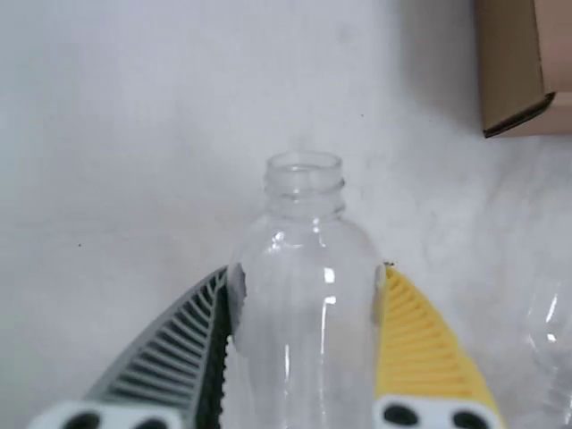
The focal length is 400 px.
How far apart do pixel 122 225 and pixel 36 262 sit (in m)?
0.049

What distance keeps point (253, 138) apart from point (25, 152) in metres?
0.117

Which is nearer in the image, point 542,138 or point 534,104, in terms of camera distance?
point 534,104

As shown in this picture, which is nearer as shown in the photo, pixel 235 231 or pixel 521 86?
pixel 521 86

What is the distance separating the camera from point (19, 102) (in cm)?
20.6

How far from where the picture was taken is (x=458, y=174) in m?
0.180

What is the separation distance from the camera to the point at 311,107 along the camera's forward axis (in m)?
0.189

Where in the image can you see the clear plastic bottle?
(304, 304)

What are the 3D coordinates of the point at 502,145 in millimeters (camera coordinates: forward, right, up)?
(179, 95, 31)

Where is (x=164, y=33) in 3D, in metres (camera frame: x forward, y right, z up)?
(0.199, -0.060, 0.090)

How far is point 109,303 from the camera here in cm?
19.7

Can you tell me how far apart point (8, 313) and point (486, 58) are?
0.831 feet

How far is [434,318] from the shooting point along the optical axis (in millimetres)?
104

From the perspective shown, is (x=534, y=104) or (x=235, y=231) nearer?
(x=534, y=104)

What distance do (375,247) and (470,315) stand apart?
0.050 meters

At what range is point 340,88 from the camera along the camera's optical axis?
0.616ft

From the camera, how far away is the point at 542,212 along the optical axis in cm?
17.6

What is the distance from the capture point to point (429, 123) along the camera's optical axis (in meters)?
0.183
